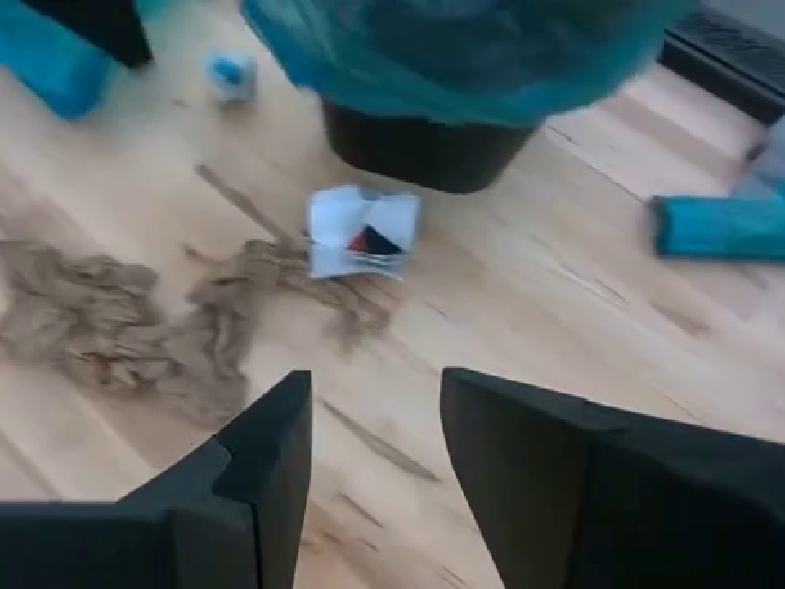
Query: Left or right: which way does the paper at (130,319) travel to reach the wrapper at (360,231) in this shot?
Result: right
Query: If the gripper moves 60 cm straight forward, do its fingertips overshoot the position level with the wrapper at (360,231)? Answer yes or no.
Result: yes
